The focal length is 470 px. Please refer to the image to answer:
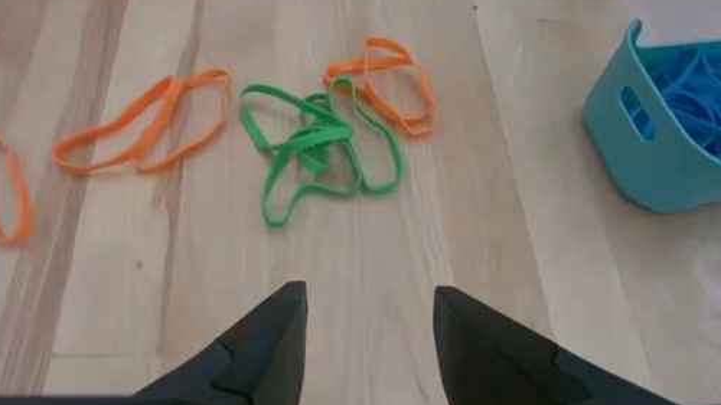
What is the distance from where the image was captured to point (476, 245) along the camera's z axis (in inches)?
9.89

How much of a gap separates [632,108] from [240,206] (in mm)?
217

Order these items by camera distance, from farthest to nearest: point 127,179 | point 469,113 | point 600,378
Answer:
point 469,113, point 127,179, point 600,378

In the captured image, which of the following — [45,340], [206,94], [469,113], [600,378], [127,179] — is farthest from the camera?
[469,113]

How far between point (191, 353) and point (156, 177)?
0.094 m

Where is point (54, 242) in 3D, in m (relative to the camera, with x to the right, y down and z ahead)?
(-0.147, 0.019, 0.213)

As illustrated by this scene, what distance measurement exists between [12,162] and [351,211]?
0.578 feet

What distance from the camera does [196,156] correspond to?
0.814ft

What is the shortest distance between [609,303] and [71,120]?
30.3 centimetres

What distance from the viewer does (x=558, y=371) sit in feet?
0.222

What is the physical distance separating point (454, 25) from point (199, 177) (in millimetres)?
205

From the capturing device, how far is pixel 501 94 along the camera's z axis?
1.006ft

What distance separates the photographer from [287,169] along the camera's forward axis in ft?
0.831

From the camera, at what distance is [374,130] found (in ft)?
0.906

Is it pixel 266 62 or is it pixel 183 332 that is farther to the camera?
pixel 266 62

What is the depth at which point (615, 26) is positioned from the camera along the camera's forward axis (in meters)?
0.358

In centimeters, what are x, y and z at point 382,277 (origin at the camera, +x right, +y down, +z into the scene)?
(1.1, 3.8, 23.4)

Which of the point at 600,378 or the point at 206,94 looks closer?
the point at 600,378

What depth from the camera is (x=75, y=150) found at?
0.237 meters

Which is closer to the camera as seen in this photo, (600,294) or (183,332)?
(183,332)

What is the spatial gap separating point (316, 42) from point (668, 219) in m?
0.236

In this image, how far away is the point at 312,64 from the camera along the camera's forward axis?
0.293 meters

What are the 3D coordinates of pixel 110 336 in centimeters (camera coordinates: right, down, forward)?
(-11.1, 5.9, 19.7)
